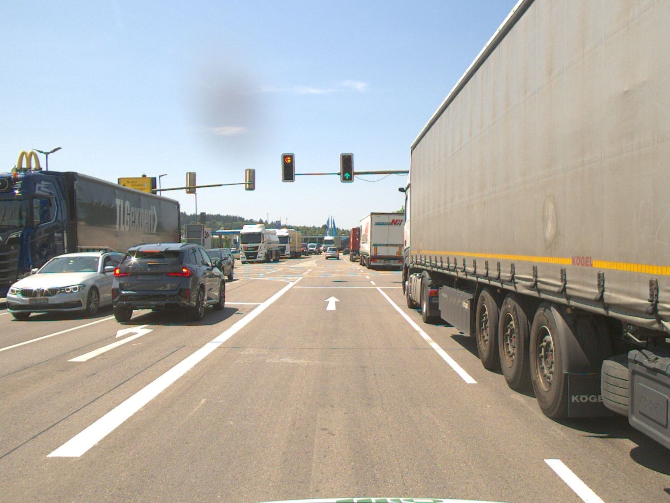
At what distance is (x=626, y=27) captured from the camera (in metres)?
4.46

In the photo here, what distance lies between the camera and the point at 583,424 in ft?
17.9

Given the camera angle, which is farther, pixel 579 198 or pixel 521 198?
pixel 521 198

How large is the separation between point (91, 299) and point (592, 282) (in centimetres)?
1364

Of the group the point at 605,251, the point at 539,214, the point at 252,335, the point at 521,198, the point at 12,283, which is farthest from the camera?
the point at 12,283

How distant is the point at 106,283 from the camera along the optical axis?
1416cm

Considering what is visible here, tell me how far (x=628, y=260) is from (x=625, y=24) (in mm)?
1503

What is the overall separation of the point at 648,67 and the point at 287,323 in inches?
438

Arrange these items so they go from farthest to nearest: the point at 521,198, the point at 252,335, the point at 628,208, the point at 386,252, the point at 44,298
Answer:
1. the point at 386,252
2. the point at 44,298
3. the point at 252,335
4. the point at 521,198
5. the point at 628,208

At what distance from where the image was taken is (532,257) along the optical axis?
662cm

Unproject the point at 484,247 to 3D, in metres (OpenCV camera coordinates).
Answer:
(1.95, -0.04, 8.75)

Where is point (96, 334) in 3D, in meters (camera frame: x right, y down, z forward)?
(-4.35, 1.44, 12.45)

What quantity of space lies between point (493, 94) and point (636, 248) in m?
4.33

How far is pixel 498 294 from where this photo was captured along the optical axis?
835 centimetres

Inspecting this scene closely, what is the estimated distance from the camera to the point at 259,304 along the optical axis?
19282 millimetres

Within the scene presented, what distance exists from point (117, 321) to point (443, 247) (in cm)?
723

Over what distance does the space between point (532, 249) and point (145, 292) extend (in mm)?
9434

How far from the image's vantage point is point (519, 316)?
740 centimetres

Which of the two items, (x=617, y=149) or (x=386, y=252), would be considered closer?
(x=617, y=149)

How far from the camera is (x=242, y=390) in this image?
7485mm

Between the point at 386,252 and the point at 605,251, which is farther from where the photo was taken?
the point at 386,252

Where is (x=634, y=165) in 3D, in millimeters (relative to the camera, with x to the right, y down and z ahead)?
(1961, -534, 4378)

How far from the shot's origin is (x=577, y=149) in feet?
18.0
